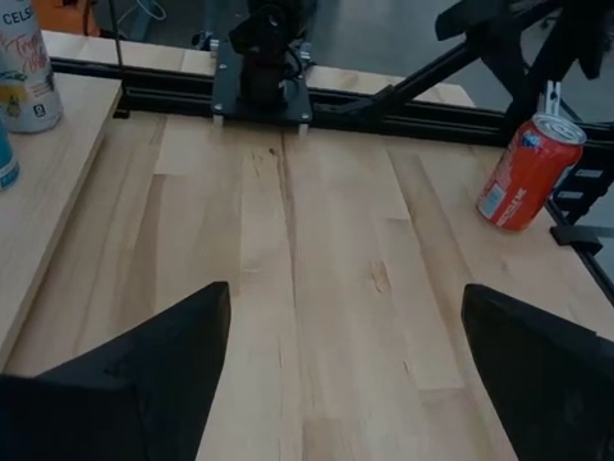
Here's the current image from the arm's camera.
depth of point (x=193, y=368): 8.0 cm
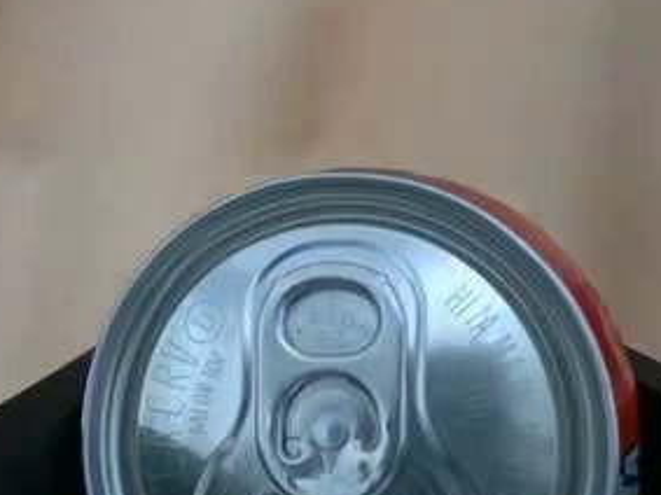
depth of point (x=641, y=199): 30.4 cm
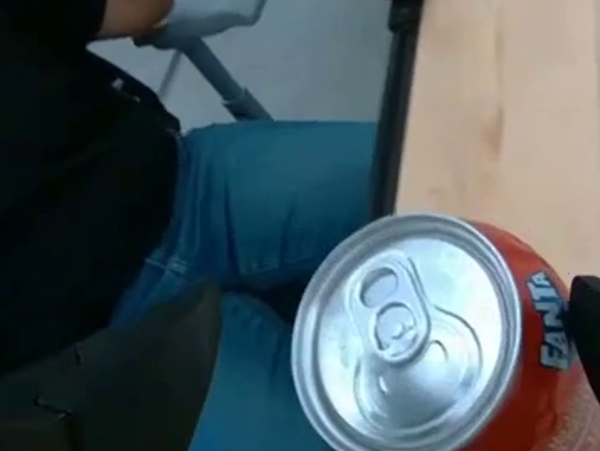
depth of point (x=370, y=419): 10.7 cm
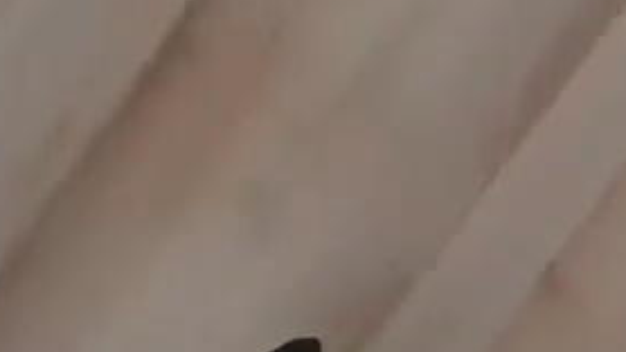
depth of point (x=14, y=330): 31.4 cm
